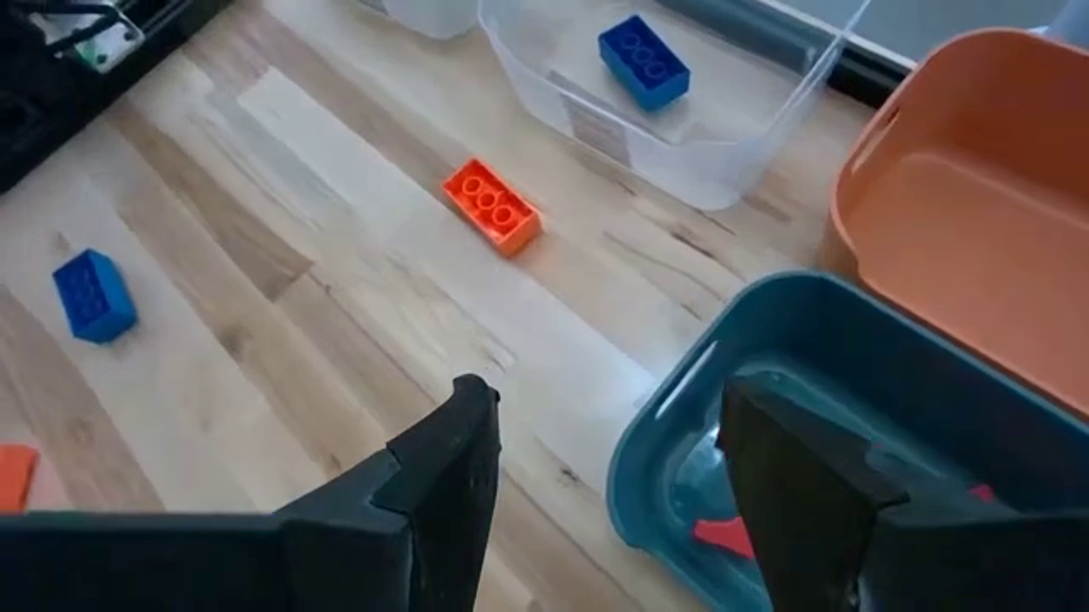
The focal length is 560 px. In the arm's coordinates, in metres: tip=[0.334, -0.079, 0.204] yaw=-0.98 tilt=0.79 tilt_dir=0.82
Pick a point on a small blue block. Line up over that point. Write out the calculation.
Small blue block: at (96, 300)
Where the gripper would land: (659, 496)
Offset right in the picture: about -0.381 m
Offset up in the picture: about 0.133 m
Picture right, in the arm's axes = (cos(yaw), sin(yaw)) = (cos(-0.98), sin(-0.98)) = (0.557, -0.830)
Picture up, in the arm's axes = (-sin(yaw), cos(yaw)) = (0.830, 0.557)
Move = offset right * picture right + offset up * picture up = -0.381 * (0.557, -0.830) + 0.133 * (0.830, 0.557) = (-0.102, 0.390) m
Goal = tip + move = (0.334, -0.079) + (-0.102, 0.390) = (0.232, 0.311) m
Length of the move = sqrt((-0.102)^2 + 0.390^2) = 0.403 m
Lined up before moving (within 0.02 m)? 0.403 >= 0.02, so no
